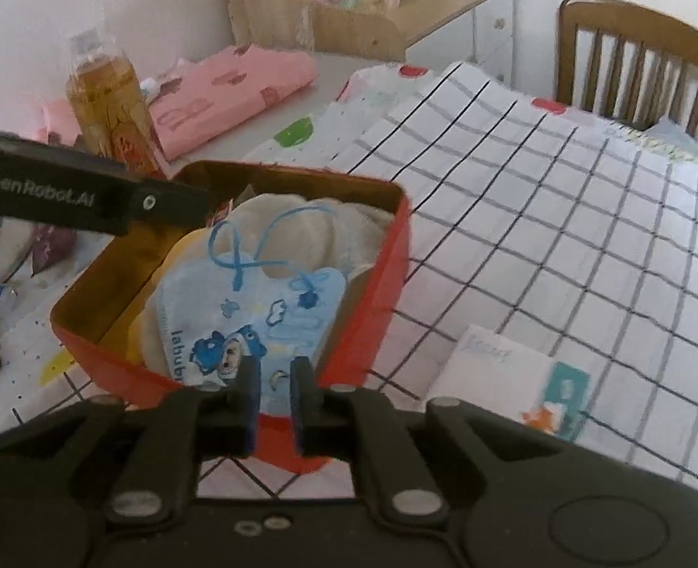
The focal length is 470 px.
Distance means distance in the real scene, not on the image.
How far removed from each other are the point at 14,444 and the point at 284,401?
169 millimetres

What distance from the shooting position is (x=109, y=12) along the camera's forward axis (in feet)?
1.853

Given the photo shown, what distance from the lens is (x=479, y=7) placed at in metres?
0.789

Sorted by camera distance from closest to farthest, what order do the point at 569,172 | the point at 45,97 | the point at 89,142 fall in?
the point at 89,142
the point at 569,172
the point at 45,97

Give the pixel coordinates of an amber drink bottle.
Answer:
[111,103]

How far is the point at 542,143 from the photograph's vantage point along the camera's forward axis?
442 millimetres

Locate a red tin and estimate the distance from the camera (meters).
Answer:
(372, 307), 0.264 meters

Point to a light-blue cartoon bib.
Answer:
(251, 326)

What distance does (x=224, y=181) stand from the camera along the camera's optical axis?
0.367 m

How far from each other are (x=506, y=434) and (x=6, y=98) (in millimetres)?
711

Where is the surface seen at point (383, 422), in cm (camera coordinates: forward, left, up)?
(8.6, -0.7, -2.6)

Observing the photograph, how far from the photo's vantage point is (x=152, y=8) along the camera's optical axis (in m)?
0.622

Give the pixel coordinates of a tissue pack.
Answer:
[512, 377]

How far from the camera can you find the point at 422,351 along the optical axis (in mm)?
298

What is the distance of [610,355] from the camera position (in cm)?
27.9

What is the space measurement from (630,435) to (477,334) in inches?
4.69

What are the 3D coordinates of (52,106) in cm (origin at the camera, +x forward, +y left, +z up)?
(52.6, 40.3, 24.4)

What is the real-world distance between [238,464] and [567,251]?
0.921ft

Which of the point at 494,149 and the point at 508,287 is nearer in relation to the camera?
the point at 508,287

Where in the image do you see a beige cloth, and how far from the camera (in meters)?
(321,230), 0.290 meters

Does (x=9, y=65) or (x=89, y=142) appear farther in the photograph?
(x=9, y=65)

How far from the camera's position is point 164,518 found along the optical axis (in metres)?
0.052
